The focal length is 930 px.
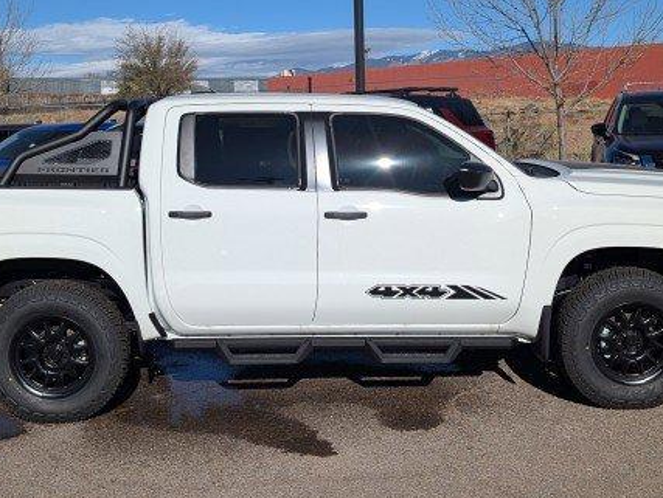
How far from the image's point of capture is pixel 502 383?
618 cm

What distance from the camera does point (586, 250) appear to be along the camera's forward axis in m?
5.35

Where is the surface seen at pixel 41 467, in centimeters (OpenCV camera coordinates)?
(-151, 113, 482)

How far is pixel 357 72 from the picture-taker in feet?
42.4

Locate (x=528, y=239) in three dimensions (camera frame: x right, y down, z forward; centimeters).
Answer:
(111, -5, 531)

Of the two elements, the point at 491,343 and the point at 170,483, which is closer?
the point at 170,483

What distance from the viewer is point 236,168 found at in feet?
17.4

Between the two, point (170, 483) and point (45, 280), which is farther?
point (45, 280)

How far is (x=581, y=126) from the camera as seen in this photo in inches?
1120

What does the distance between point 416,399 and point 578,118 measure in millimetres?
24252

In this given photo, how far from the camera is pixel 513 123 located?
81.2 feet

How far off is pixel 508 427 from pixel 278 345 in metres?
1.38

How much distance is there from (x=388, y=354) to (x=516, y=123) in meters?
20.8

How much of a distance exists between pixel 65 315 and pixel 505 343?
8.38ft

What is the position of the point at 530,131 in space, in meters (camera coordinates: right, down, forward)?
(4.75, -2.83, 22.34)

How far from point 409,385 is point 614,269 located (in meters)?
1.51

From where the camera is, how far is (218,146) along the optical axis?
533cm

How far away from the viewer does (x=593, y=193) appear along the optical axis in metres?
5.38

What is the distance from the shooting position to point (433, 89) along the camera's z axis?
1445 cm

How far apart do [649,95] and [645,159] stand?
74.5 inches
